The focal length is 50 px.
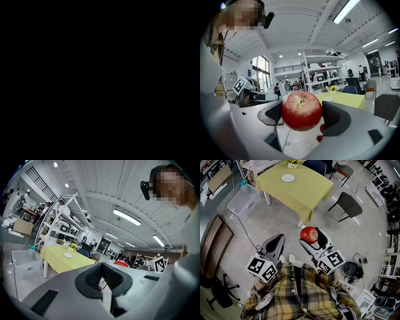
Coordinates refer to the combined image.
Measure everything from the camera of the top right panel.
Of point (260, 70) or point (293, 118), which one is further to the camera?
point (260, 70)

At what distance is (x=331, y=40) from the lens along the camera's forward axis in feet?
5.88

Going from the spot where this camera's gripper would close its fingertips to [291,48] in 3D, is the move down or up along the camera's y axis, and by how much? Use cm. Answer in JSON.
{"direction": "up", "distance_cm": 139.1}

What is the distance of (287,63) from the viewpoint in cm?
705.7

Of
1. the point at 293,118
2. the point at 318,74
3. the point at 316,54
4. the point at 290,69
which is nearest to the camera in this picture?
the point at 293,118

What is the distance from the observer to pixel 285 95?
3133 millimetres

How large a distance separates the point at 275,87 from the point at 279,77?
156.92 inches

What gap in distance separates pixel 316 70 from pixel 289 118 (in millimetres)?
1979

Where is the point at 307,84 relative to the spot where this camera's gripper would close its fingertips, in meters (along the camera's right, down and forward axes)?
(0.205, 0.133, 1.390)

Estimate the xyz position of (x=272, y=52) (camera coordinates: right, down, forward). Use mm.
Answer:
(-1285, -1190, 1812)

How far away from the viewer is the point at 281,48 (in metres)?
1.75

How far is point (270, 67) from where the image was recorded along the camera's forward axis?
592.2 centimetres

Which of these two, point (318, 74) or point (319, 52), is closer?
point (318, 74)

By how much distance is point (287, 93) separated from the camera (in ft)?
12.19

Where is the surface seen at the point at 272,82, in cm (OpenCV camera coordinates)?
(-391.0, 54.8, 599.0)

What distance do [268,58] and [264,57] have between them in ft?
1.91

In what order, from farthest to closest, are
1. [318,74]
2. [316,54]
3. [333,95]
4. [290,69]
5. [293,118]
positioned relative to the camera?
[290,69]
[316,54]
[318,74]
[333,95]
[293,118]

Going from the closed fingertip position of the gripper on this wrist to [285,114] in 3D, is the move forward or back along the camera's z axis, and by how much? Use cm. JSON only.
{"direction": "back", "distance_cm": 4.2}

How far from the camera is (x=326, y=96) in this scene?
86.5 cm

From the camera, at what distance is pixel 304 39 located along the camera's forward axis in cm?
173.0

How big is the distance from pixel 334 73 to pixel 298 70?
5041 mm

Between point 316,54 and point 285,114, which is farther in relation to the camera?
point 316,54

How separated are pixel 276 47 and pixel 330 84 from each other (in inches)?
125.94

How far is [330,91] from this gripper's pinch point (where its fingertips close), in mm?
1029

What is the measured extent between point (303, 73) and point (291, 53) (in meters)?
5.60

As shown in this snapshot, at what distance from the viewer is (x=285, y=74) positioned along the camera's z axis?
6.93m

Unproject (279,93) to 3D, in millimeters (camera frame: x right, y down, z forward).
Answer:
(-1697, 1195, 3433)
